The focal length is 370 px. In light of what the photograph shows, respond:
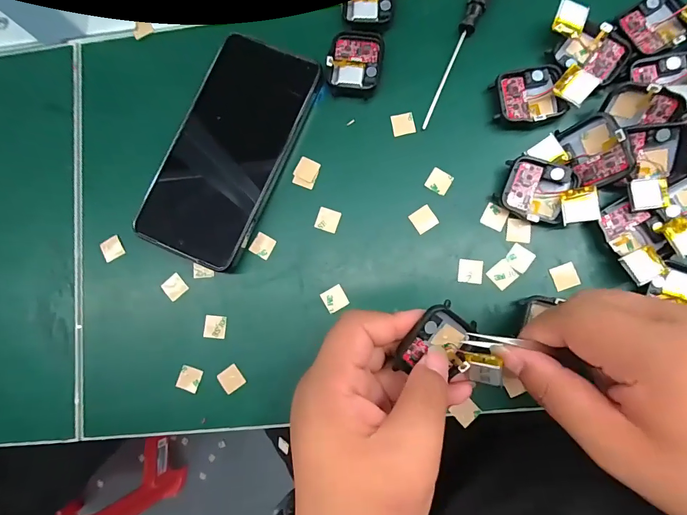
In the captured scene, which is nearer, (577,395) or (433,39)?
(577,395)

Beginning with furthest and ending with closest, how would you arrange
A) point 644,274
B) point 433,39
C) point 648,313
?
point 433,39 → point 644,274 → point 648,313

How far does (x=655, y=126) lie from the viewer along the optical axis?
22.6 cm

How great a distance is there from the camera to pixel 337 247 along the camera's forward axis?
258 mm

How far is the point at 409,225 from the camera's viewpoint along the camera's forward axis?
25.6 cm

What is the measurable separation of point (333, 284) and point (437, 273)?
7.0 centimetres

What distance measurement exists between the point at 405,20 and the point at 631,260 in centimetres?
22.0

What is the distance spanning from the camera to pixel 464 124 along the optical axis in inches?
10.13

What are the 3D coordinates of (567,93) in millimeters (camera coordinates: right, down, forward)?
(144, -105, 239)

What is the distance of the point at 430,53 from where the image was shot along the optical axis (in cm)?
26.3

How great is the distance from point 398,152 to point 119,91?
0.247 metres

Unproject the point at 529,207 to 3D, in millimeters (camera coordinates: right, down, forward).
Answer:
(120, -33, 241)

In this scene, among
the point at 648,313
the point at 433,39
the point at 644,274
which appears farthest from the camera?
the point at 433,39

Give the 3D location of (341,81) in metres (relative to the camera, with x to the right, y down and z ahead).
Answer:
(-0.002, -0.124, 0.263)

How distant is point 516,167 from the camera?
9.57 inches

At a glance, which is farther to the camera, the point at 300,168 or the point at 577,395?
the point at 300,168

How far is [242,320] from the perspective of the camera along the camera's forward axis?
258 mm

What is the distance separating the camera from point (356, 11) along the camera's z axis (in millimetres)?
269

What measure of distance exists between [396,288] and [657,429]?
0.144 meters

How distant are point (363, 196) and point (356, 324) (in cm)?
10.2

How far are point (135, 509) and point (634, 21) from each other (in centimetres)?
109.0

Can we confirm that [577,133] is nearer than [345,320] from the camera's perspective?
No

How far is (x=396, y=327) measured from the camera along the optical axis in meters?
0.202
